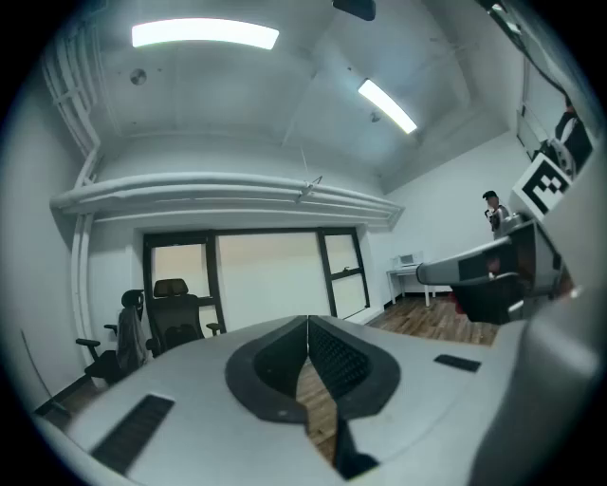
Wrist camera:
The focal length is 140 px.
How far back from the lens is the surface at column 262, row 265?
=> 199.4 centimeters
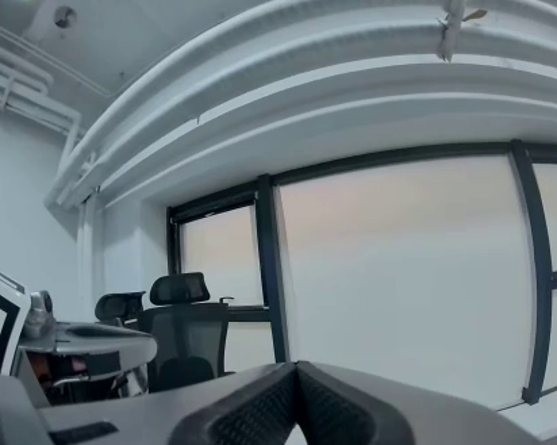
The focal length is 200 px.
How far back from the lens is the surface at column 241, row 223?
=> 145.5 centimeters
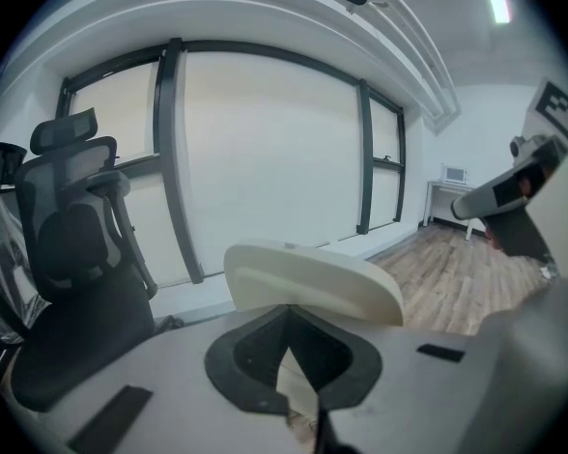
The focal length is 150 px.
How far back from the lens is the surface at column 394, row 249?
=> 129.0 centimeters
